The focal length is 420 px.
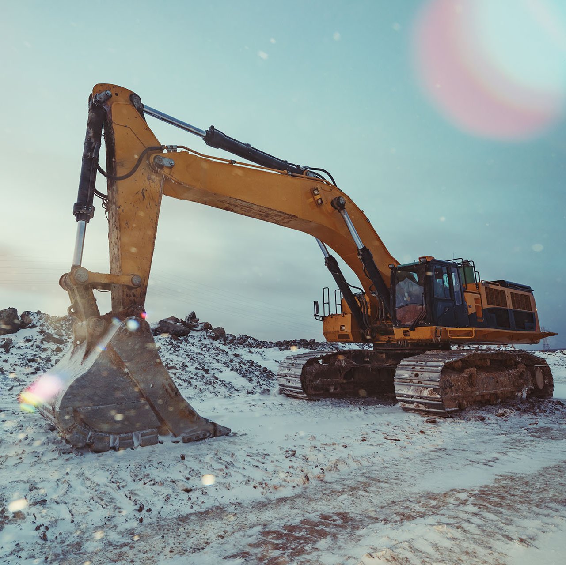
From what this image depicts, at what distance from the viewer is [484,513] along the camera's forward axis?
3057 mm

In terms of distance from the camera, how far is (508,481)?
392cm

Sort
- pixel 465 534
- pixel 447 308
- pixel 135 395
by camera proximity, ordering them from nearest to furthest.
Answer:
pixel 465 534, pixel 135 395, pixel 447 308

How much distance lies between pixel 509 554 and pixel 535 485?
67.0 inches

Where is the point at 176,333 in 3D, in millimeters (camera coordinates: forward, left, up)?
(15781, 4024, -1912)

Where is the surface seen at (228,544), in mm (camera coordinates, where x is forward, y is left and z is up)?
(2734, 359, -1714)

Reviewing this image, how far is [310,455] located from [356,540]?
2047 millimetres

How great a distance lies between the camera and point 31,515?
10.0 ft

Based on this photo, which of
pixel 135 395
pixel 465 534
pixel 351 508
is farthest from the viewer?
pixel 135 395

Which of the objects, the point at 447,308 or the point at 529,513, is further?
the point at 447,308

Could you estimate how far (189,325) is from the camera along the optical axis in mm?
17484

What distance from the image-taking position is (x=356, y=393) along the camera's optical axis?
10.1 meters

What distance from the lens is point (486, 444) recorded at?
18.1 feet

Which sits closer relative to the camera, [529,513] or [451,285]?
[529,513]

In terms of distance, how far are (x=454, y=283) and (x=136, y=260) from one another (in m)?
6.45

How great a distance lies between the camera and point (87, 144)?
5684mm

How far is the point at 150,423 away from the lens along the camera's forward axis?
4.81 m

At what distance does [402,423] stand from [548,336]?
674 centimetres

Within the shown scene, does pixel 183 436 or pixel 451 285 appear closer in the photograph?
pixel 183 436

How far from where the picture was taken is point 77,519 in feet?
10.0

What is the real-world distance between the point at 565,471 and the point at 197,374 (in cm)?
922

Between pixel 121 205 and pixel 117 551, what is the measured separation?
13.7 feet

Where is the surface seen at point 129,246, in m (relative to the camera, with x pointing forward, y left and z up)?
(5.53, 2.03, 0.48)
